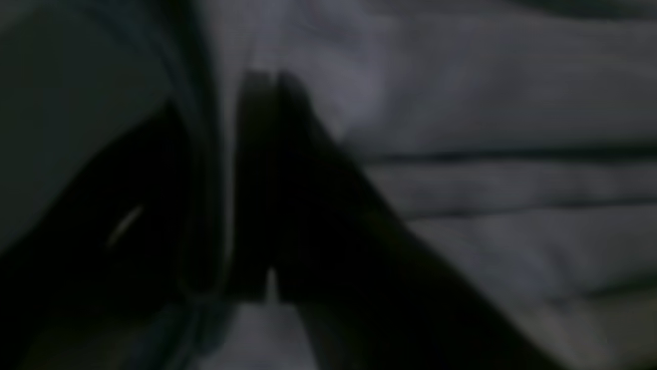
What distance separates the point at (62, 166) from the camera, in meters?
about 0.161 m
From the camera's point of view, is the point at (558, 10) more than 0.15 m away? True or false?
true
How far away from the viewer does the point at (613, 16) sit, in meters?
about 0.230 m
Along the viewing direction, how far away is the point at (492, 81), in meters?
about 0.211 m
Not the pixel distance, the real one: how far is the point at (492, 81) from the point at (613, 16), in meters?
about 0.062 m
